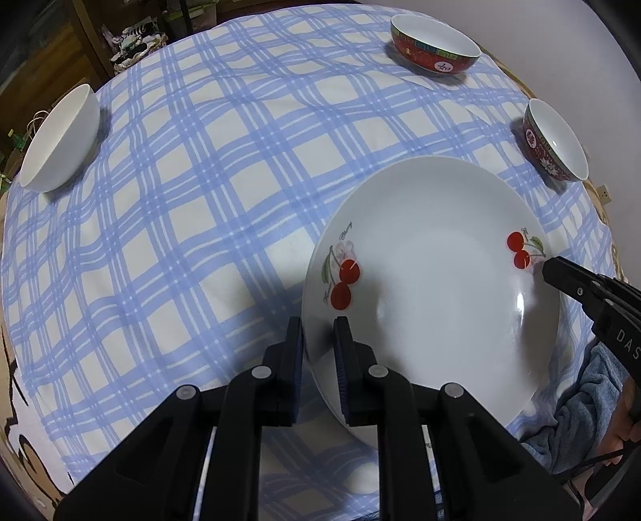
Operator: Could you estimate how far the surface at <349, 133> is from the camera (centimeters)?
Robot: Depth: 16.6 cm.
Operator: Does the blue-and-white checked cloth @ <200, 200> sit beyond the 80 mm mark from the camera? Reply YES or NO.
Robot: YES
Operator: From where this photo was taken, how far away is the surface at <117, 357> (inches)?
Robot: It's roughly 4.9 in from the lens.
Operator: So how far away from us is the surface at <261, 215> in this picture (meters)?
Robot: The surface at <261, 215> sits about 0.153 m away.
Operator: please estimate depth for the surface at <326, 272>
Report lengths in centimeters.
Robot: Depth: 12.6 cm.
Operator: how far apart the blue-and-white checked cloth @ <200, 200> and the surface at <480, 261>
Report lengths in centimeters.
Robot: It comes to 20.2 cm.
